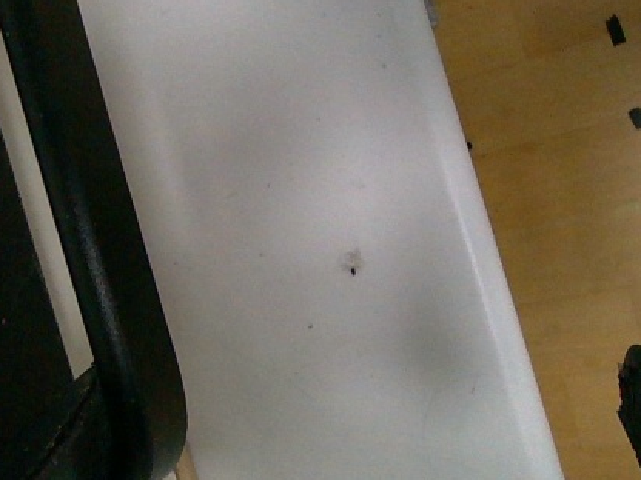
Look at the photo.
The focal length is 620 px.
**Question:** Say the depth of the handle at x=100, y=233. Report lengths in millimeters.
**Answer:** 88 mm.

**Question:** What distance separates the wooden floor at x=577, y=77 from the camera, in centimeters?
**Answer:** 88.2 cm.

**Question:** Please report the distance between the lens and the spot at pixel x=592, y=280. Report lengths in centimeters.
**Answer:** 91.3 cm.

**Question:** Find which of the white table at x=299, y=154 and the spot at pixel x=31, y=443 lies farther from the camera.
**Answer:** The white table at x=299, y=154.

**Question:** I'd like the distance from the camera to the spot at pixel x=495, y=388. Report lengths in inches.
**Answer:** 9.3 in.

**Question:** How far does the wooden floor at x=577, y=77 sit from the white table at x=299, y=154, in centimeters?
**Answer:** 76.4 cm.

